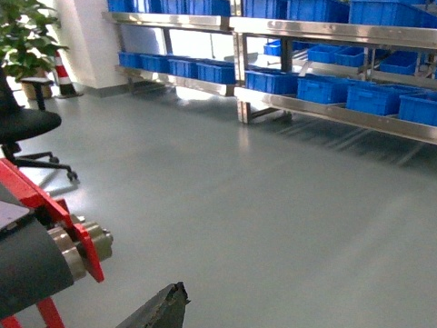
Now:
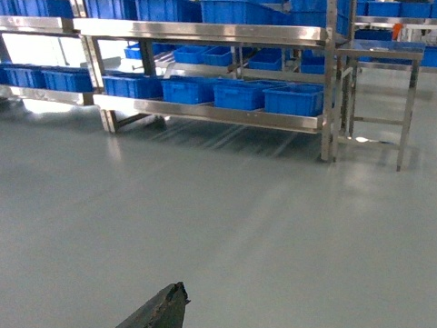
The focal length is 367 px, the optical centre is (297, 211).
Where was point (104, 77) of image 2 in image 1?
[246, 71]
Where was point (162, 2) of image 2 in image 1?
[312, 2]
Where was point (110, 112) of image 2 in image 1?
[246, 104]
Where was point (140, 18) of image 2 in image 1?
[289, 18]
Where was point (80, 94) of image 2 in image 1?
[224, 86]
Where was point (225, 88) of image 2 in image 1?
[359, 90]
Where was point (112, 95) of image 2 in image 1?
[250, 89]
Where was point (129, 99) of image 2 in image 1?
[265, 94]
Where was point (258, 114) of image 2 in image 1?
[390, 119]
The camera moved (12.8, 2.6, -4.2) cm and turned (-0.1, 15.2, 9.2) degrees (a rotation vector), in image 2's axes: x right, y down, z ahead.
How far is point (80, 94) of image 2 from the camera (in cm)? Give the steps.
In image 1: (224, 86)
Lens distortion: small
Without the rotation = (224, 86) rotated by (0.1, -15.2, -9.2) degrees = (93, 95)
Parallax in x = 93 - 80 = 13 px
Pixels from centre = 93 - 297 = -204 px
Depth = (focal length * move right - pixels from centre * move ahead) / parallax = (367 * 12.8 - (-204) * (-4.2)) / 13 = (4697.6 - 856.8) / 13 = 3840.8 / 13 = 295.4 cm
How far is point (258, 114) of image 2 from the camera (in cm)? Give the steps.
In image 1: (390, 119)
Lens distortion: small
Without the rotation = (390, 119) rotated by (0.1, -15.2, -9.2) degrees = (276, 115)
Parallax in x = 276 - 258 = 18 px
Pixels from centre = 276 - 297 = -21 px
Depth = (focal length * move right - pixels from centre * move ahead) / parallax = (367 * 12.8 - (-21) * (-4.2)) / 18 = (4697.6 - 88.2) / 18 = 4609.4 / 18 = 256.1 cm
